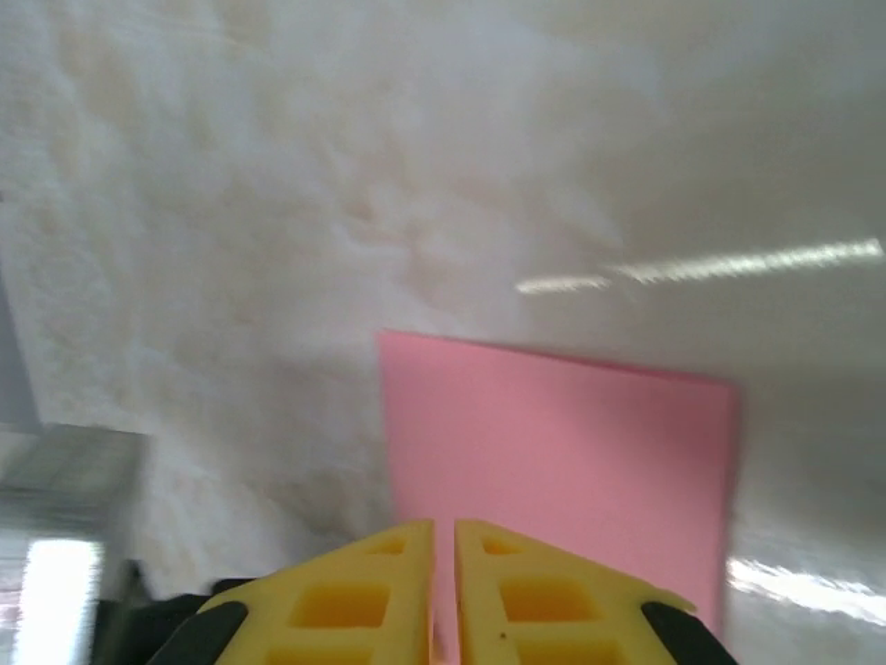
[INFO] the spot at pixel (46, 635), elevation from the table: 9 centimetres
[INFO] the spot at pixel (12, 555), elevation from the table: 9 centimetres
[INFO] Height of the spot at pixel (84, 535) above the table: 8 centimetres
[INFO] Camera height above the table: 10 centimetres
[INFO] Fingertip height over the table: 4 centimetres
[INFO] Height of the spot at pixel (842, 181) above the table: 0 centimetres
